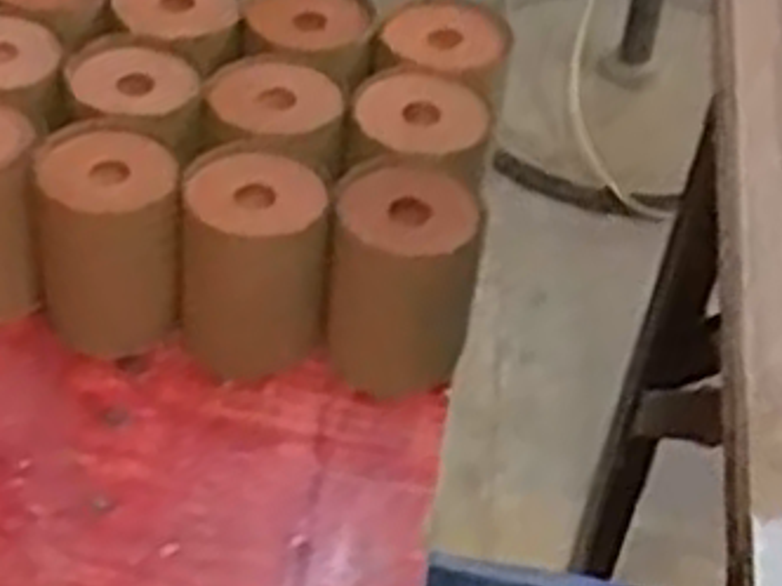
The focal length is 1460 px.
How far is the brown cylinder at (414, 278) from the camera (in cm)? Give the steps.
Endpoints: (412, 162), (395, 397)
Actual span ~ 14.0 cm
Apparent span = sqrt((412 - 395)**2 + (397 - 162)**2) = 236 px
Depth = focal length * actual span / apparent span = 1460 * 14.0 / 236 = 86.6 cm
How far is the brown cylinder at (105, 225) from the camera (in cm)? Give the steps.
Endpoints: (105, 120), (105, 360)
Actual span ~ 14.4 cm
Apparent span = 360 - 120 = 240 px
Depth = focal length * actual span / apparent span = 1460 * 14.4 / 240 = 87.6 cm
